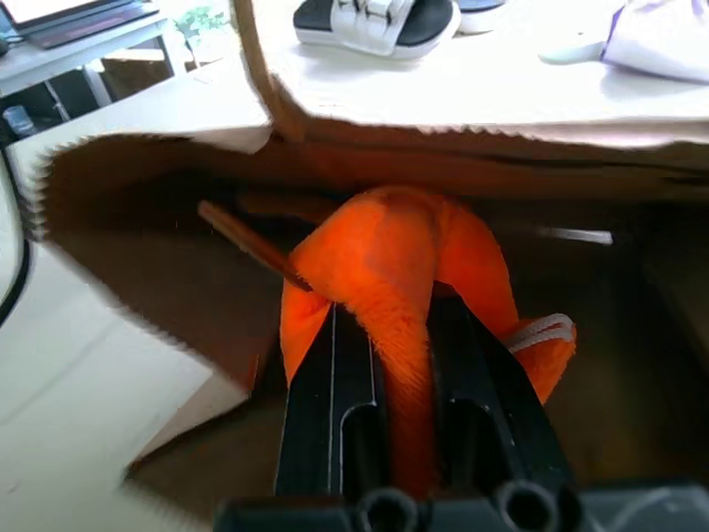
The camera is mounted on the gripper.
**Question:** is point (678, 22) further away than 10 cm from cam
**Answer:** yes

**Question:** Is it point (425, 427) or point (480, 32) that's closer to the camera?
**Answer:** point (425, 427)

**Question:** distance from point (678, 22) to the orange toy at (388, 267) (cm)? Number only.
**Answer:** 39

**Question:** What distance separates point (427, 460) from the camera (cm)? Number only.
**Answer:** 6

